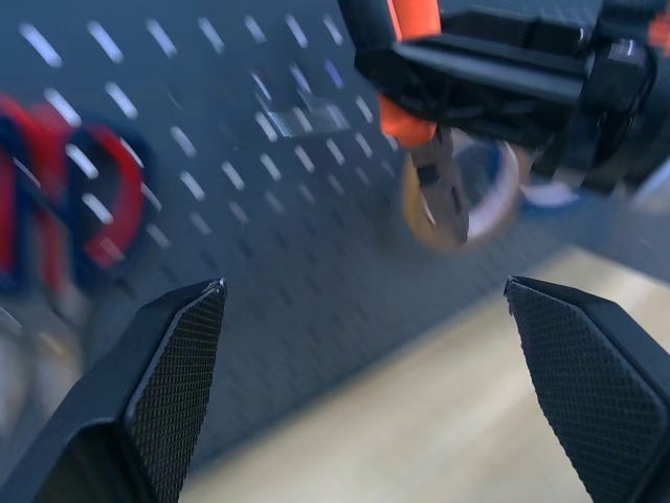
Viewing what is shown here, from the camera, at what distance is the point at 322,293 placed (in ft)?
1.04

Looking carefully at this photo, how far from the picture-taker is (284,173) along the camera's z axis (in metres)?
0.25

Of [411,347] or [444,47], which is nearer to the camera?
[444,47]

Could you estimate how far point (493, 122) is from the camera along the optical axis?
0.474 ft

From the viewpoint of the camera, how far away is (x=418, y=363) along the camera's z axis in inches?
16.21

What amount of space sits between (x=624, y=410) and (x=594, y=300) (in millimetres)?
22

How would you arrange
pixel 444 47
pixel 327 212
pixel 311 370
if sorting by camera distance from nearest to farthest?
pixel 444 47 < pixel 327 212 < pixel 311 370

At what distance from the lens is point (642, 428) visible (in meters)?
0.06

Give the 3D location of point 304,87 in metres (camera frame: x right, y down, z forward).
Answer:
(-0.018, -0.097, 0.240)

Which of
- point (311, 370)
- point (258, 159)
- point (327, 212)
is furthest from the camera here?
point (311, 370)

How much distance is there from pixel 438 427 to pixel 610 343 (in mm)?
313

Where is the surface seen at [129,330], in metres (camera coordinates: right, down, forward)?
(-0.036, 0.014, 0.073)

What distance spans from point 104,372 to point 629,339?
0.09 metres

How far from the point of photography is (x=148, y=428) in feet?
0.20

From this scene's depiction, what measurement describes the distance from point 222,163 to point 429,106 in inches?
4.86

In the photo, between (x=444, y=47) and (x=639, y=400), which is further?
(x=444, y=47)

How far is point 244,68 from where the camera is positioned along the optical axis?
217mm

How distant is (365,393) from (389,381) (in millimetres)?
28

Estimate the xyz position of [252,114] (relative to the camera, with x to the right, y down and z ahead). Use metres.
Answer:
(-0.045, -0.077, 0.227)

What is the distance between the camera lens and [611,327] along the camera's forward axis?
71mm

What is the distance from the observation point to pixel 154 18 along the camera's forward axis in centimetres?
18.6

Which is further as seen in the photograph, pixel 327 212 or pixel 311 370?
pixel 311 370

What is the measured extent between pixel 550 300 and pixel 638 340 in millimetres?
20
